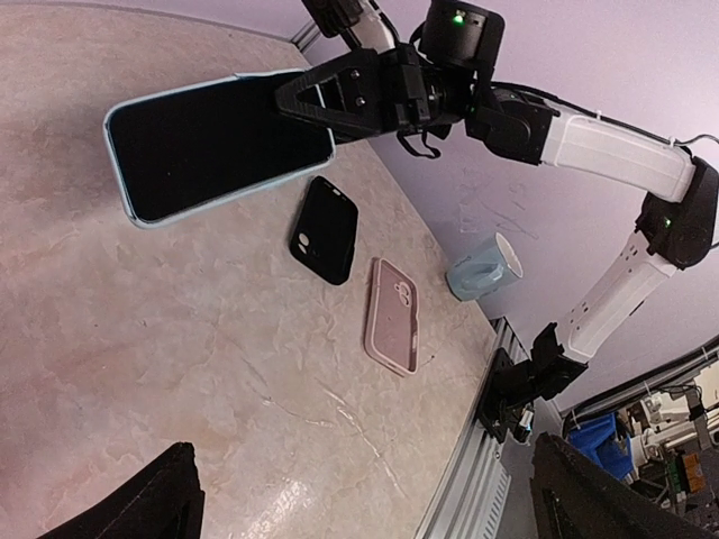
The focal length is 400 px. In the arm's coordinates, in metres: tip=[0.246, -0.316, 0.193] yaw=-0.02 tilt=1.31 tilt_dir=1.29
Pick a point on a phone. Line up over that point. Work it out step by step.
Phone: at (191, 148)
Spot straight below the gripper: (153, 503)
Offset right in the picture ≈ -0.070 m (measured in the arm's xy plane; from this camera angle, the point appears right of the landing spot)
Offset up in the picture ≈ 0.167 m
Picture right, in the arm's axes = (cos(yaw), sin(yaw)) = (cos(-0.02), sin(-0.02)) = (1.000, -0.020)
Picture up, in the arm's axes = (-sin(yaw), cos(yaw)) = (0.020, 1.000)
Move = offset right × picture right + offset up × picture up = -0.070 × (1.000, -0.020) + 0.167 × (0.020, 1.000) = (-0.067, 0.168) m
New position = tip + move = (0.246, -0.316) + (-0.067, 0.168) = (0.179, -0.148) m
Distance to move = √((-0.067)² + 0.168²) = 0.181 m
Lined up already (within 0.02 m)? 0.181 ≥ 0.02, so no
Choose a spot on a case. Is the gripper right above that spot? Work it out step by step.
Case: at (393, 325)
Spot straight below the gripper: (153, 503)
Offset right in the picture ≈ 0.227 m
Offset up in the picture ≈ 0.248 m
Picture right, in the arm's axes = (cos(yaw), sin(yaw)) = (cos(-0.02), sin(-0.02)) = (1.000, -0.020)
Picture up, in the arm's axes = (-sin(yaw), cos(yaw)) = (0.020, 1.000)
Move = offset right × picture right + offset up × picture up = 0.227 × (1.000, -0.020) + 0.248 × (0.020, 1.000) = (0.232, 0.243) m
New position = tip + move = (0.246, -0.316) + (0.232, 0.243) = (0.478, -0.073) m
Distance to move = √(0.232² + 0.243²) = 0.336 m
Lined up (within 0.02 m)? 0.336 ≥ 0.02, so no
